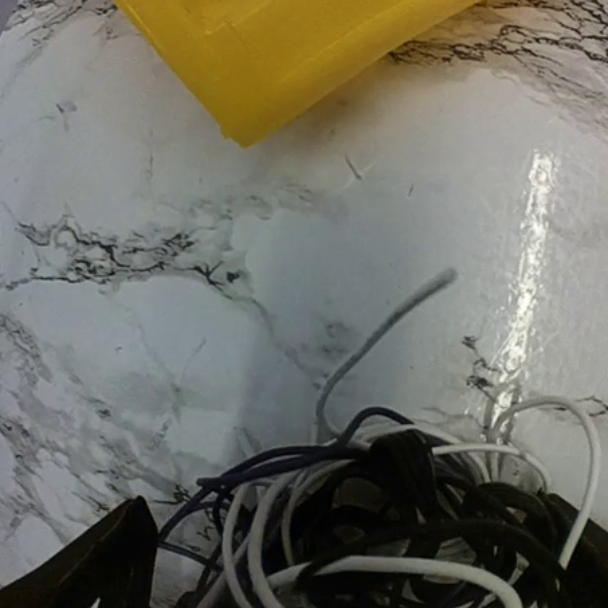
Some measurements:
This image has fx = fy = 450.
Prompt: Want the marble at (x=145, y=289) farther from the image centre? Push it from which side, left or right?
Response: right

Prompt: If the gripper visits the marble at (x=145, y=289) and then comes home, is the outward part of the trip rightward as seen from the wrist camera?
Response: no

